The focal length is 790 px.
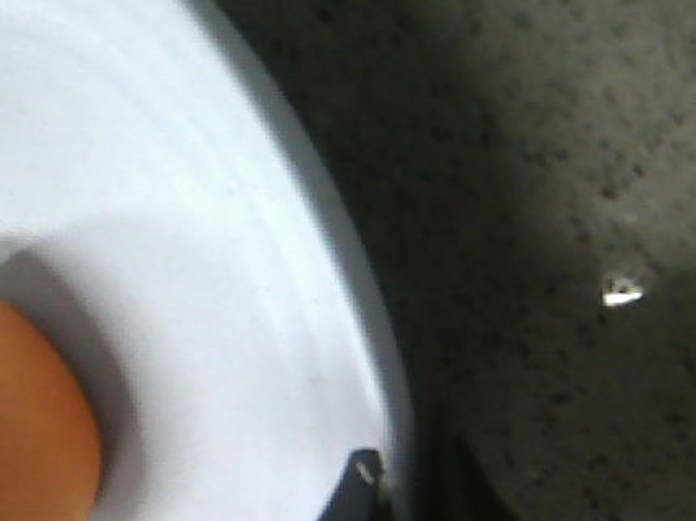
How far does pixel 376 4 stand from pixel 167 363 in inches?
3.05

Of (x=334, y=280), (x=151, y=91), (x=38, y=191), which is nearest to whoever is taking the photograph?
(x=334, y=280)

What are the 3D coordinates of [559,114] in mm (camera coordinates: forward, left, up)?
(131, -35, 24)

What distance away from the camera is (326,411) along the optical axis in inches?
5.25

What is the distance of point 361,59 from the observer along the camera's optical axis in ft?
0.489

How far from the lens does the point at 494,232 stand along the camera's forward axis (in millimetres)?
140

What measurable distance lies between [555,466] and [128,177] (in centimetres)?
9.3

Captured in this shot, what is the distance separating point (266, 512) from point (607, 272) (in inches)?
2.97

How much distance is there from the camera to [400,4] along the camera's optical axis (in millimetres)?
143

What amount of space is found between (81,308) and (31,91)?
42 mm

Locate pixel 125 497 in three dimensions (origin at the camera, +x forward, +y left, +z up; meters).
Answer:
(0.167, 0.046, -0.049)

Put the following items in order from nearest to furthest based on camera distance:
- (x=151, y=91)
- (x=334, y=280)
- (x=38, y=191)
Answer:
(x=334, y=280)
(x=151, y=91)
(x=38, y=191)

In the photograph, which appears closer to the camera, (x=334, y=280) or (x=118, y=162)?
(x=334, y=280)

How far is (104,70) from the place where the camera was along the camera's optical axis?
145 mm

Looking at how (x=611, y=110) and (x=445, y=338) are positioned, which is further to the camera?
(x=445, y=338)

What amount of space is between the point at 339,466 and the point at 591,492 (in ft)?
0.148

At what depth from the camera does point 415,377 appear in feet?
0.502

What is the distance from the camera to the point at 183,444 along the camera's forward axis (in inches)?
6.17

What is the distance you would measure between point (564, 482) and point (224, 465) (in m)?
0.063

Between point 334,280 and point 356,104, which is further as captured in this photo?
point 356,104

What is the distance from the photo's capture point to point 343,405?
0.425 feet

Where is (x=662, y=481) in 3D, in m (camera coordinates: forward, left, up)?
(0.130, -0.053, -0.037)

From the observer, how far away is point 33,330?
0.167m
